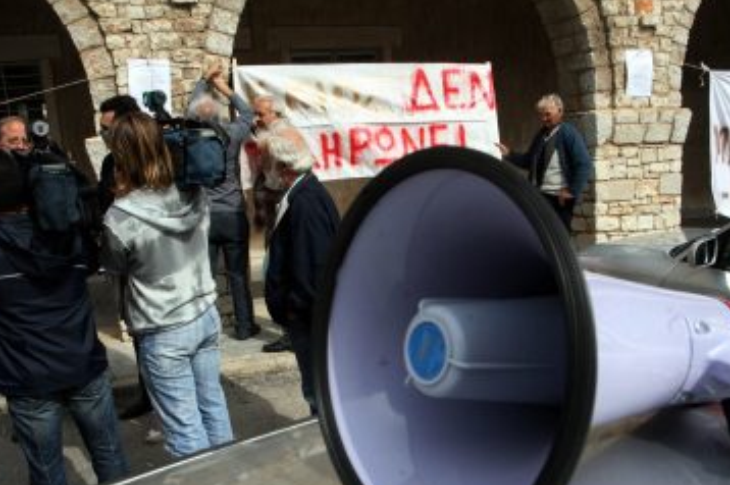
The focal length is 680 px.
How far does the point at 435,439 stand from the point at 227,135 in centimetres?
415

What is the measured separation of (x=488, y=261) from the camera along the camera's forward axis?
135 centimetres

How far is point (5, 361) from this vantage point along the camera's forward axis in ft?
8.22

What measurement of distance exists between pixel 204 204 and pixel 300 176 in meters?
0.56

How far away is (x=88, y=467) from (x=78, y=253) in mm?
1691

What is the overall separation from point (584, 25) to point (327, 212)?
529 cm

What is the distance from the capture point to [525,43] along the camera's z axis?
9.86 meters

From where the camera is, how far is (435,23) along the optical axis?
9523 millimetres

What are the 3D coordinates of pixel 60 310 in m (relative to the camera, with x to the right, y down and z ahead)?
(-1.13, 0.26, 2.56)

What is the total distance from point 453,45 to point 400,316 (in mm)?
8759

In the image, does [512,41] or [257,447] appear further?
[512,41]

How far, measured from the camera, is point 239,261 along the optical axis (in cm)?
574

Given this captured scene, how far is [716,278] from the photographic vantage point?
3.15 meters

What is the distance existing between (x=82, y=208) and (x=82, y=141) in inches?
253

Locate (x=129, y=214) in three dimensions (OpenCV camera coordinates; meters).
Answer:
(-0.89, -0.10, 2.63)

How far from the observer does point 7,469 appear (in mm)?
3755

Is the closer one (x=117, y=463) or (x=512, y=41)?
(x=117, y=463)

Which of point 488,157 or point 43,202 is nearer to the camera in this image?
point 488,157

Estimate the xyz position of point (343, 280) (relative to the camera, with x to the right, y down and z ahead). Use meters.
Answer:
(-0.04, 0.08, 1.40)

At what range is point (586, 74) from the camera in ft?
24.8

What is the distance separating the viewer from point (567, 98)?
785 centimetres

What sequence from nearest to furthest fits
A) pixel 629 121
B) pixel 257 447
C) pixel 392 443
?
pixel 392 443 → pixel 257 447 → pixel 629 121

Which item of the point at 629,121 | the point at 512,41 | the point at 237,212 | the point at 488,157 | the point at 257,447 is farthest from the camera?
the point at 512,41
